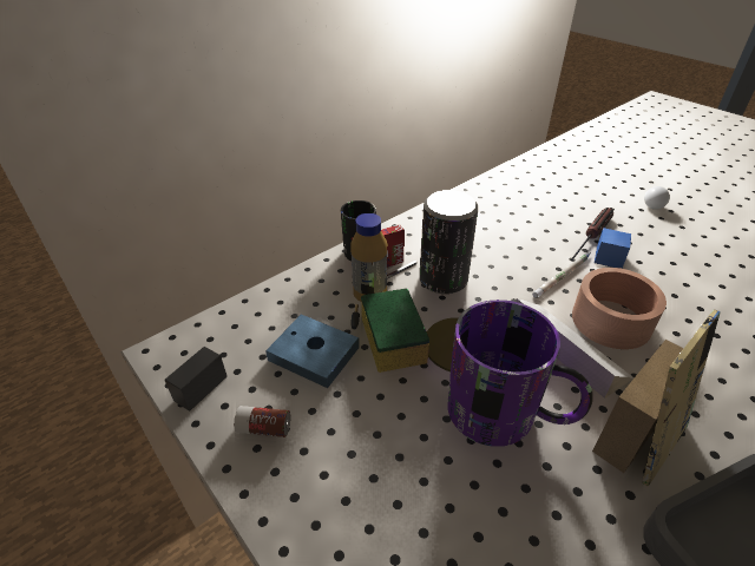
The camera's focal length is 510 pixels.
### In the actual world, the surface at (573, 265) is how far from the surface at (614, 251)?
About 5.6 cm.

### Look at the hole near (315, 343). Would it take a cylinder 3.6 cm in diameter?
Nope.

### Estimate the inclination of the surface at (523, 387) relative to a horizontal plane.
About 89°.

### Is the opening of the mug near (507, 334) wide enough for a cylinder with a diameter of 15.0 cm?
Nope.

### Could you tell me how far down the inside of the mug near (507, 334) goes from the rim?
About 10.5 cm.

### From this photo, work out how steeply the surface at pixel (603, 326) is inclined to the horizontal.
About 90°.

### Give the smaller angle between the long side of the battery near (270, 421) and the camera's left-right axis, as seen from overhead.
About 7°.

